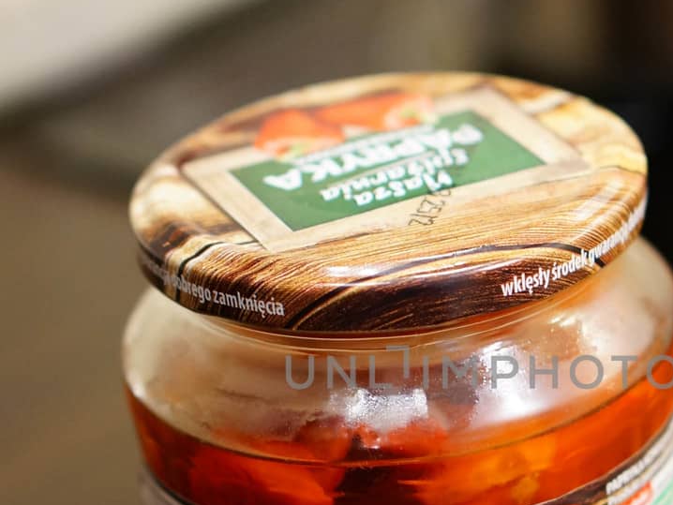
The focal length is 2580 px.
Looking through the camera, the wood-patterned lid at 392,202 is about 42 cm away.
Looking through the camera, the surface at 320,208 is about 42 cm away.
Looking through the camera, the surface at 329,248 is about 41 cm away.
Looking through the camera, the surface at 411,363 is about 42 cm away.
